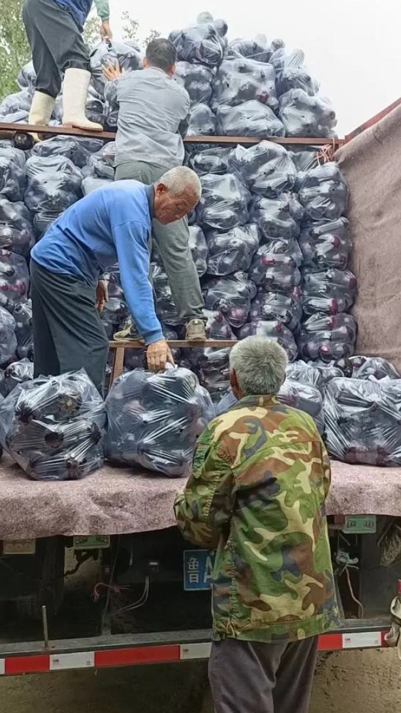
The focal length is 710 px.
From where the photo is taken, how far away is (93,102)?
4.95 meters

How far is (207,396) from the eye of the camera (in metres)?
2.80

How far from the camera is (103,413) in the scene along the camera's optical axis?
268cm

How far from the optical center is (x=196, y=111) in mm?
4967

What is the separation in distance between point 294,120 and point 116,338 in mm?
2175

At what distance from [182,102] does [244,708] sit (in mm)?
3539

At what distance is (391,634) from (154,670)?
1.48 m

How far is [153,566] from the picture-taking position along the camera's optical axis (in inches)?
100

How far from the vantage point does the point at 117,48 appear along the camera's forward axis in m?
5.44

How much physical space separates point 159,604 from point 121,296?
2.11 meters

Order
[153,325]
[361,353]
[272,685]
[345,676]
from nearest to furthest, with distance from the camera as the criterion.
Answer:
[272,685]
[153,325]
[345,676]
[361,353]

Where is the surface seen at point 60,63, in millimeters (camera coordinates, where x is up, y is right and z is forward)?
(2033, -971, 4850)

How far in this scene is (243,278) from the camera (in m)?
4.58

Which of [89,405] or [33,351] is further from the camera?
[33,351]

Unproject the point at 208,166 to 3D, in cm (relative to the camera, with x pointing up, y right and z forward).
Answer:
(128, 5, 473)

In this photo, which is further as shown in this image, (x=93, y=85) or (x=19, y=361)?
(x=93, y=85)

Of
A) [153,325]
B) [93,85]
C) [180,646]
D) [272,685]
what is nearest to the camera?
[272,685]

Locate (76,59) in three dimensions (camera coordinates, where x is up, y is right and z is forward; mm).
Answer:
(2064, -864, 4858)

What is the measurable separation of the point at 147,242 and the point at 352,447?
1293 mm

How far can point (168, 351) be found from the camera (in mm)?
3042

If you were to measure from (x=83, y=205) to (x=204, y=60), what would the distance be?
2.50 metres

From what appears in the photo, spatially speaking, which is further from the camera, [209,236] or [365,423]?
[209,236]

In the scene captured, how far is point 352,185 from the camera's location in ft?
15.0
